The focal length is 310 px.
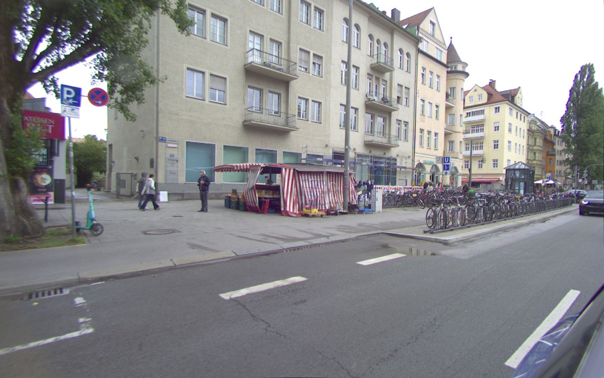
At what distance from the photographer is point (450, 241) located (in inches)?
335

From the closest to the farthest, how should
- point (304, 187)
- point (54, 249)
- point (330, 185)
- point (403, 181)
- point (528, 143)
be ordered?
point (54, 249) → point (304, 187) → point (330, 185) → point (403, 181) → point (528, 143)

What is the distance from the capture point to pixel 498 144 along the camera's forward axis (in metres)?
62.0

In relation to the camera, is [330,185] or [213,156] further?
[213,156]

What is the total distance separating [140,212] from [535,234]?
47.1 ft

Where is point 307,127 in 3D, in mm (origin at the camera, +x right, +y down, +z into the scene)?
(793, -4697, 26432)

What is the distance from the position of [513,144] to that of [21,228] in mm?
76108

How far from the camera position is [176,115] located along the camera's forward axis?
19312mm

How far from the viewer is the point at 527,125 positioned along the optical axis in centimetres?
6988

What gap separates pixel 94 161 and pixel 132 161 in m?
23.0

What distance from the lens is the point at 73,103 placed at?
6.83 meters

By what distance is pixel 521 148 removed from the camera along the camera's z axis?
221 ft

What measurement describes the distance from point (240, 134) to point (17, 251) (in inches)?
670

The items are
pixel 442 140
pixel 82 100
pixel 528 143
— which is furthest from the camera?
pixel 528 143

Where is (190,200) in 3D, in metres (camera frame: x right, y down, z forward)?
(-6.75, 0.89, 19.66)

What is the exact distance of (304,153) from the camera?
86.3 ft

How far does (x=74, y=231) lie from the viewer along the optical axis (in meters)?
7.02

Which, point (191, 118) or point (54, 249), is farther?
point (191, 118)

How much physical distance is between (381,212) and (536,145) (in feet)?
259

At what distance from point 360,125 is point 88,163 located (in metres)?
34.2

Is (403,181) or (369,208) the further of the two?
(403,181)

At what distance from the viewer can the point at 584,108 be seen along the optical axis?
73778mm

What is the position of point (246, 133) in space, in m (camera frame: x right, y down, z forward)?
(-3.73, -3.63, 22.58)
